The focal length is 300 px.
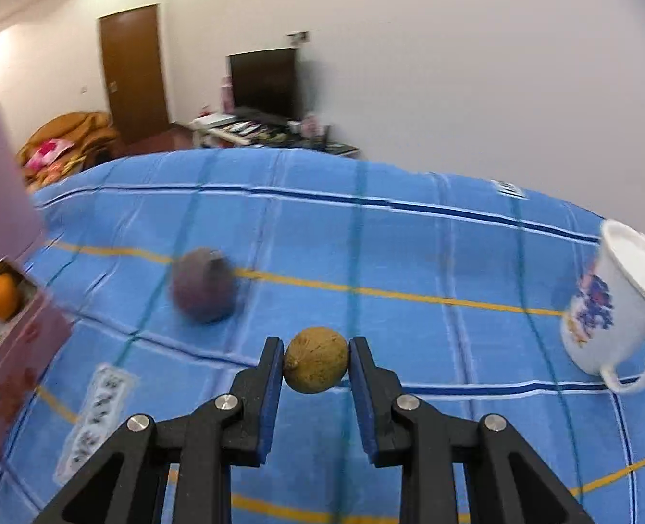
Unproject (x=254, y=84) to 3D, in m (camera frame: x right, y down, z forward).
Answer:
(-0.434, -1.161, 1.644)

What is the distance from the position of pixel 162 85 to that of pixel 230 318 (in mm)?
4447

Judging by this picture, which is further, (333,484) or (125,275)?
(125,275)

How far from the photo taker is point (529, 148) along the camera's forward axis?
0.83 meters

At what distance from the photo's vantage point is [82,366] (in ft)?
0.50

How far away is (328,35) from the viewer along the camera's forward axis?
122.2 centimetres

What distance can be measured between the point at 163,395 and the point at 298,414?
84mm

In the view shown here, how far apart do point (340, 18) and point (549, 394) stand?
1.64m

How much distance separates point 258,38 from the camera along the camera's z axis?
1.59 m

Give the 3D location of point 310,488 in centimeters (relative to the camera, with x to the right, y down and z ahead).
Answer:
(-0.5, 11.2, 11.5)

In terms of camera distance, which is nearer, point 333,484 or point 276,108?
point 333,484

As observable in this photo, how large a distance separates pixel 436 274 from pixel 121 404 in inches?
9.83

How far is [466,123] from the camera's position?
3.220ft

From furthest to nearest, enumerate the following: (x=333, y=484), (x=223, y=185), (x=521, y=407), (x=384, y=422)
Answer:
(x=223, y=185) → (x=521, y=407) → (x=333, y=484) → (x=384, y=422)

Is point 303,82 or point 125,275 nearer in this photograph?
point 125,275

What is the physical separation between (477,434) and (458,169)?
1.25 m

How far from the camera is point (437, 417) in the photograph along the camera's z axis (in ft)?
0.23

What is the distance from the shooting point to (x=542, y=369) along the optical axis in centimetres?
15.8

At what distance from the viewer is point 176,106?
3.29m

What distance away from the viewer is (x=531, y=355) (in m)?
0.17

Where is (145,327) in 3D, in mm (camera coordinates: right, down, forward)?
(-130, 48, 186)

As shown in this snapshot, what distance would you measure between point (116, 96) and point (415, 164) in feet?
12.93

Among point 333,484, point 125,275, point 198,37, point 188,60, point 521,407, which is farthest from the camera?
point 188,60
